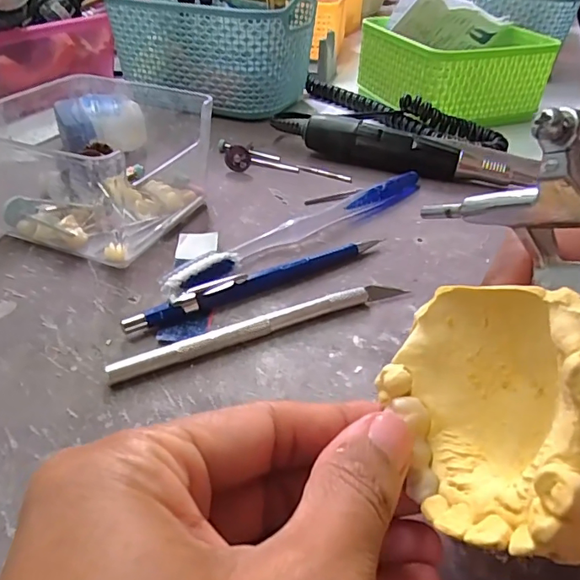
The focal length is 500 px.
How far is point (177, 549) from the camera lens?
79mm

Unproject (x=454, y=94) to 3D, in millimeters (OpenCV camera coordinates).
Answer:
(131, -155, 394)

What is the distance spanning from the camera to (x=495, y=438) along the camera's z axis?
0.129 meters

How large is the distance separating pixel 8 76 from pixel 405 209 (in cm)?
33.9

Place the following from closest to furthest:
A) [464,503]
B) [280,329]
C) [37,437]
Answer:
[464,503] → [37,437] → [280,329]

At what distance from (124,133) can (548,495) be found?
33.1 cm

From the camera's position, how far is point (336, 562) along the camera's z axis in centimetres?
8.3

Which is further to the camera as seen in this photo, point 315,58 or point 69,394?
point 315,58

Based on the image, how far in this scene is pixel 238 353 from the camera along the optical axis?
8.07 inches

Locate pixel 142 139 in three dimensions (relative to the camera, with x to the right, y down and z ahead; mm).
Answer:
(-103, -106, 349)

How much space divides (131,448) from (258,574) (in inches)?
1.32

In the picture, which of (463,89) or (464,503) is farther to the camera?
(463,89)

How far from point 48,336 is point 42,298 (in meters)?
0.028

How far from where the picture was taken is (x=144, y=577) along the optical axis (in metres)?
0.072

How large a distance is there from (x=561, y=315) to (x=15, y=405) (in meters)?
0.178

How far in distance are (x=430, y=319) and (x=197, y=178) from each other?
194mm

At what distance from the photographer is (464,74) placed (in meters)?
0.386

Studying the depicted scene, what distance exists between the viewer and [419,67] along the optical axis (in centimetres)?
39.0

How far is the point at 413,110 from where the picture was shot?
1.301 ft

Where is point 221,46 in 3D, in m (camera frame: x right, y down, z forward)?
(-0.052, -0.184, 0.375)

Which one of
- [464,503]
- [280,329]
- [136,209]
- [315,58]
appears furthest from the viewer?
[315,58]

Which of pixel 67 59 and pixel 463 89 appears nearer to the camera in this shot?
pixel 463 89

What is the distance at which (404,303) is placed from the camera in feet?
0.764
